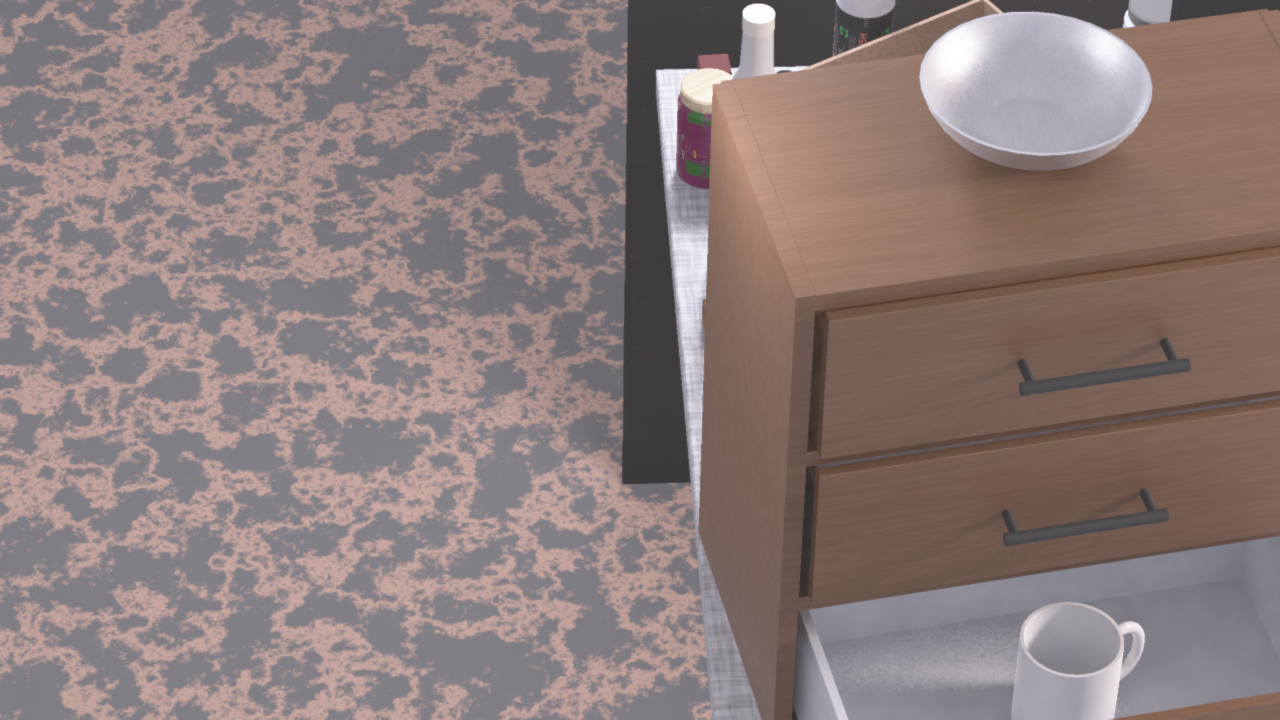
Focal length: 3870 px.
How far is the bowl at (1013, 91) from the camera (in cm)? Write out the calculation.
Physical size ≈ 18.4 cm
Opposite edges: (922, 91), (1151, 91)
Size in the image = 1151 - 922 = 229 px
Depth = focal length · physical size / size in the image = 3870 · 18.4 / 229 = 311.0 cm
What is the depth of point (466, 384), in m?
5.042
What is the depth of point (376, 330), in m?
5.118
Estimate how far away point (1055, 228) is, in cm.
305.1
